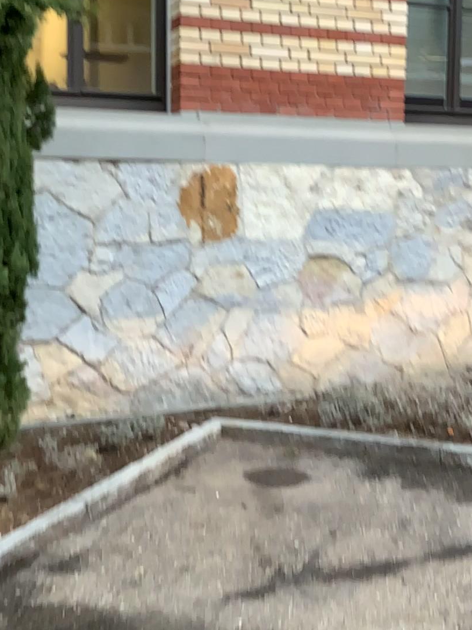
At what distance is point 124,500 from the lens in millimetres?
4228

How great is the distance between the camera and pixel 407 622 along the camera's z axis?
124 inches

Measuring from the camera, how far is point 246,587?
3.43m

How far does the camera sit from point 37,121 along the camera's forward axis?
394 centimetres

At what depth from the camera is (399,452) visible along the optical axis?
4.84 meters

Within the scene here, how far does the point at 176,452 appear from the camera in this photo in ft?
15.8

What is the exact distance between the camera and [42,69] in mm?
3707

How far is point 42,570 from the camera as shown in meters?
3.53
